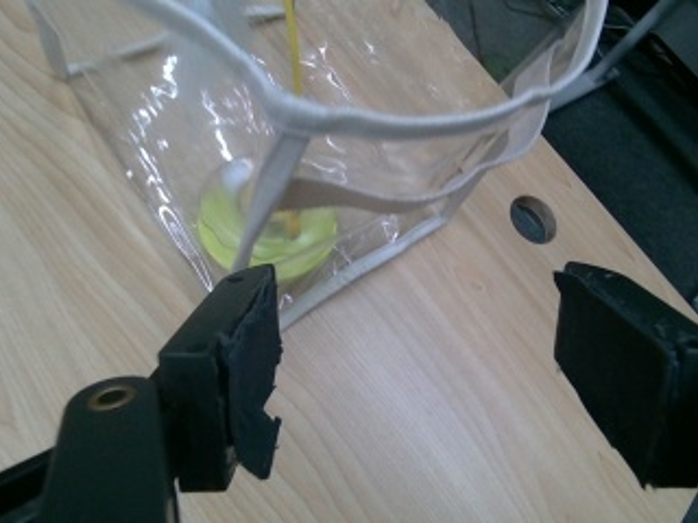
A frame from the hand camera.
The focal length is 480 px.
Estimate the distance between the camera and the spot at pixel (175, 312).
30.8 cm
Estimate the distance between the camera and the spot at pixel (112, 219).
32.0 cm
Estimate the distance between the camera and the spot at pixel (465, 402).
33.7 cm
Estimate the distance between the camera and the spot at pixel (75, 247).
30.7 cm
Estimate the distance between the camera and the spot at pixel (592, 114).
152.1 cm
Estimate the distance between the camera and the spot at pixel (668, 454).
6.7 cm
